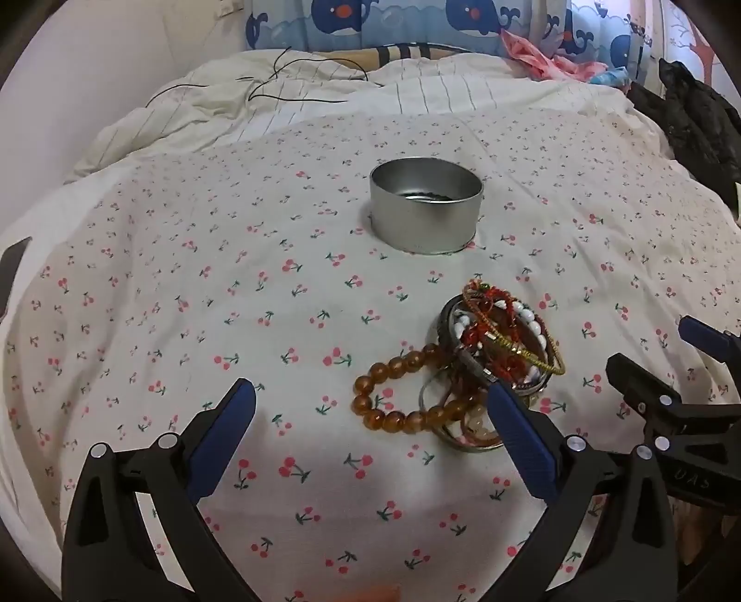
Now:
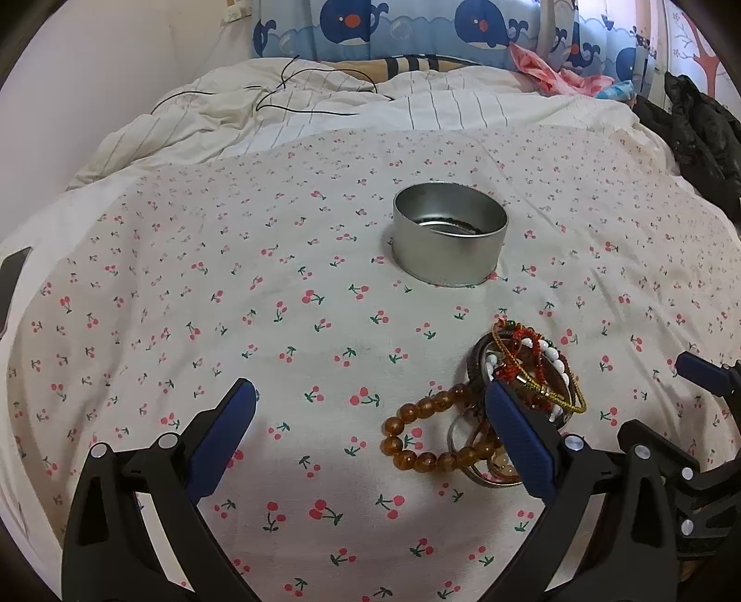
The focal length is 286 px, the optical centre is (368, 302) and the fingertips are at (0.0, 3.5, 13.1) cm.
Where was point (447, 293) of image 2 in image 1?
[422, 260]
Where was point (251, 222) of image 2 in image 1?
[239, 203]
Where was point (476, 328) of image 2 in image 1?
[450, 291]
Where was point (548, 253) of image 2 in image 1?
[528, 224]
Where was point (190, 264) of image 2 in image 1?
[181, 243]
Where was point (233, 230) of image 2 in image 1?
[222, 211]
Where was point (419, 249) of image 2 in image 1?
[396, 219]
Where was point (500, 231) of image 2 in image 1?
[474, 198]
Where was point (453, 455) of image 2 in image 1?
[421, 414]
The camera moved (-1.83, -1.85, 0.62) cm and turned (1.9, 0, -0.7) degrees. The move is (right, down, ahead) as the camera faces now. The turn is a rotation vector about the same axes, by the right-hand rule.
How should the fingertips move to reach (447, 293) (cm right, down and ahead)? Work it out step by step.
Match in image 1: (422, 260)
Lens distortion: small
Without the rotation = (422, 260) rotated by (-1.9, 0, 0.7) degrees = (422, 270)
Disparity in x = 422 - 447 = -25 px
Pixels from centre = 422 - 368 = 54 px
Depth = (focal length * move right - pixels from centre * move ahead) / disparity = (286 * (-1.83) - 54 * 0.62) / (-25) = (-523.38 - 33.48) / (-25) = -556.86 / (-25) = 22.3 cm
Right of the camera ~ 6.3 cm
Down from the camera ~ -0.7 cm
Offset = (right, down, depth) - fingertips = (6.3, -0.7, 22.3) - (0.0, 3.5, 13.1) = (6.3, -4.2, 9.2) cm
Would closing now pinch that exact spot? no
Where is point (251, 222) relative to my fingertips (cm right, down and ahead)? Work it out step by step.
Match in image 1: (239, 203)
Lens distortion: too large to triangulate
Depth ~ 29.0 cm
Right of the camera ~ -12.9 cm
Down from the camera ~ -8.8 cm
Offset = (right, down, depth) - fingertips = (-12.9, -8.8, 29.0) - (0.0, 3.5, 13.1) = (-12.9, -12.3, 15.9) cm
Would closing now pinch that exact spot? no
